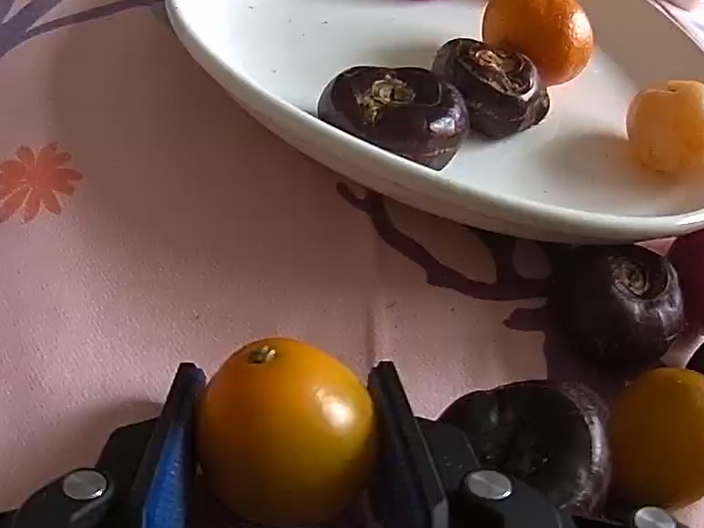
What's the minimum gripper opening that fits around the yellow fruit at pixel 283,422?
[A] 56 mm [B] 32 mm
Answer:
[B]
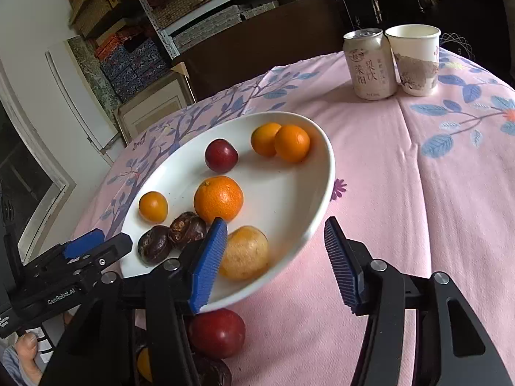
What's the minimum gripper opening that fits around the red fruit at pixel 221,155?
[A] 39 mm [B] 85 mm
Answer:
[A]
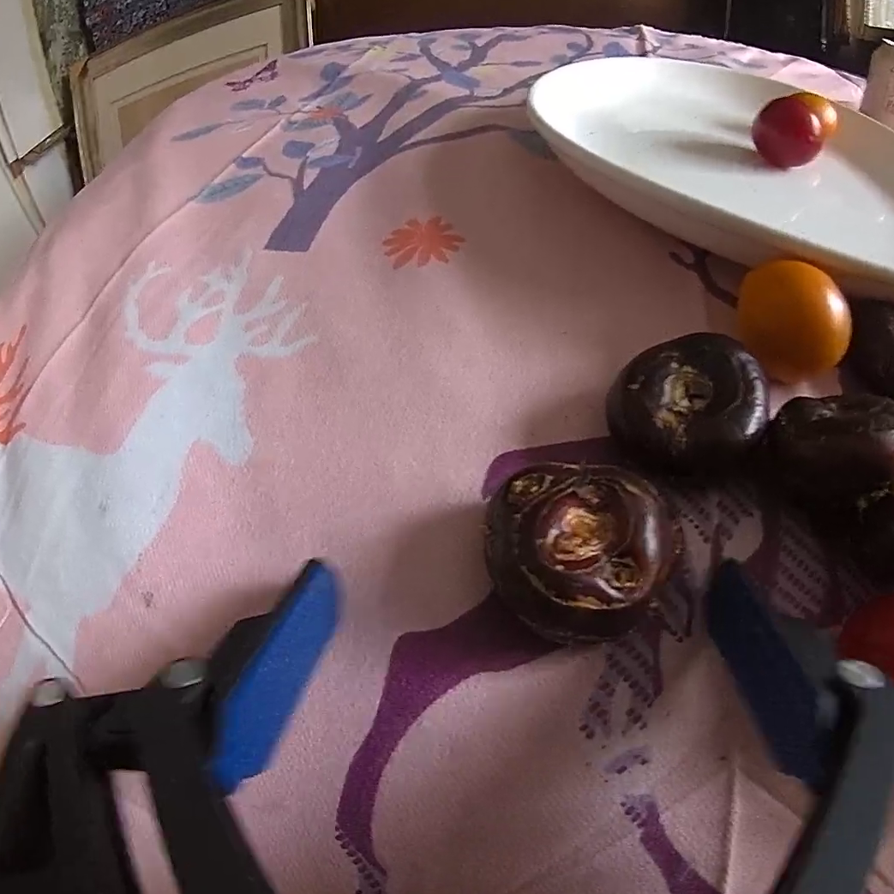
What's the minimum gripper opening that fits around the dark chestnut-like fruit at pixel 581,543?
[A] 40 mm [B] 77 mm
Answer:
[A]
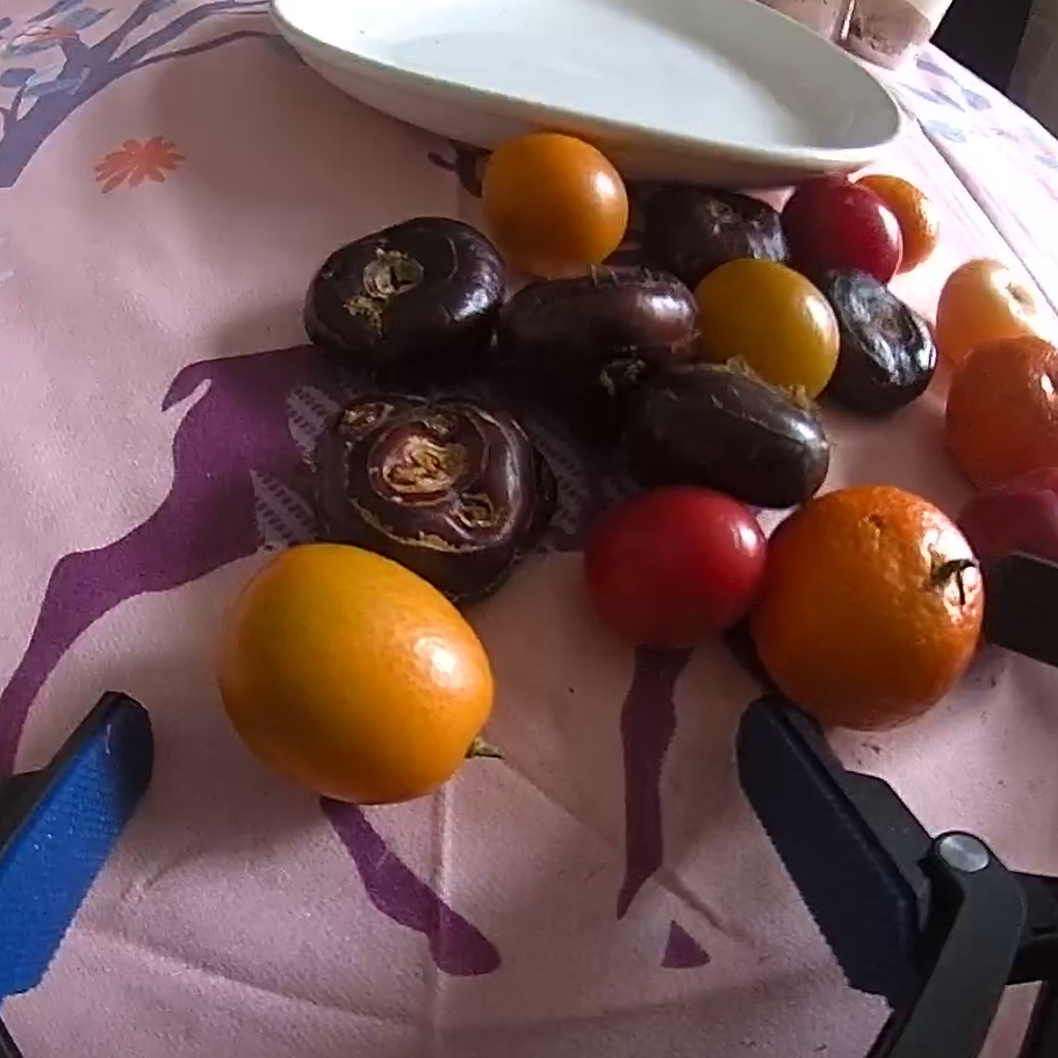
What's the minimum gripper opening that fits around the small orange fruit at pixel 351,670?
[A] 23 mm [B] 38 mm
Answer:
[B]
